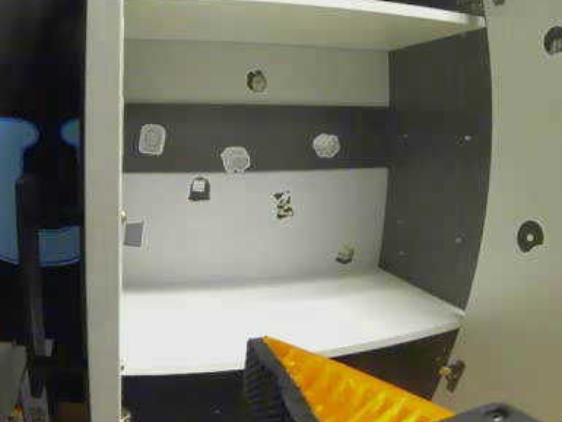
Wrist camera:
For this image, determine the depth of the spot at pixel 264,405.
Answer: 5.2 in
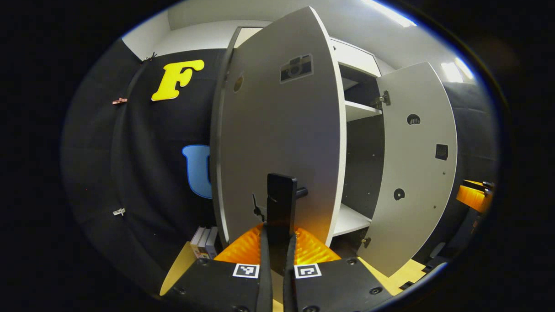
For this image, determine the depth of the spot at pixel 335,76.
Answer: 4.2 in
